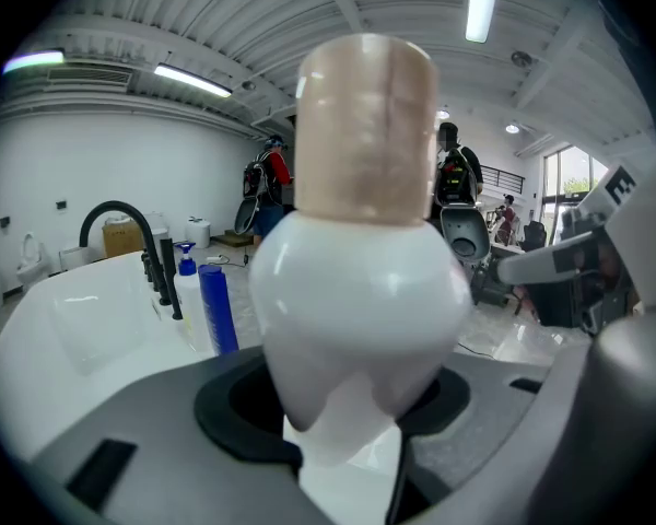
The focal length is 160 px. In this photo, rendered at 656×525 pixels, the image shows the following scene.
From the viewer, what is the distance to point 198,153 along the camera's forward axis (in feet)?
8.247

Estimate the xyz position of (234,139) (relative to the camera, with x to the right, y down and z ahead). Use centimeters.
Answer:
(-224.6, -291.8, 310.3)

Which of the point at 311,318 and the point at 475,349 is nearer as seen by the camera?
the point at 311,318

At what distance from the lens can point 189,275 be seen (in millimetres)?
230

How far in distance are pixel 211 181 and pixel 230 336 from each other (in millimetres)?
4128

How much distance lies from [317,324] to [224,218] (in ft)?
14.378

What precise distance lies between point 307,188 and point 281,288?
0.054 m

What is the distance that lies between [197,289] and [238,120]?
4.515 m

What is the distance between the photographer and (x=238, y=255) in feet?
8.284

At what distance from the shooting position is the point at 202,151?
2576 millimetres

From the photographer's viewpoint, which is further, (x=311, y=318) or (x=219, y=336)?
(x=219, y=336)

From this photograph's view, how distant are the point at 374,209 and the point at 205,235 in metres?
3.524

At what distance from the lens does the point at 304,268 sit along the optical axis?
73 mm

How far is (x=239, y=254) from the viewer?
259.3 cm

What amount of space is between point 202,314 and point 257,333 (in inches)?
38.02

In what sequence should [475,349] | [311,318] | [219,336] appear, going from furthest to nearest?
[475,349], [219,336], [311,318]

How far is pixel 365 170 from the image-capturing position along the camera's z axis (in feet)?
0.236

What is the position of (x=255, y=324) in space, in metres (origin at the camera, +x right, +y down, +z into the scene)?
(-0.541, 0.457, 1.131)

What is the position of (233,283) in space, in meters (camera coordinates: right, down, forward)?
(-1.019, 0.229, 1.643)

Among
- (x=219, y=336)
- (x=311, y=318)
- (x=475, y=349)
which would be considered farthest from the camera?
(x=475, y=349)

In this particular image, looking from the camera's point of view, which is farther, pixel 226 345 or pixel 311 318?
pixel 226 345

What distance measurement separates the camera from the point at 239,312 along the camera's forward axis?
48.41 inches

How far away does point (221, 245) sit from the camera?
2.954m
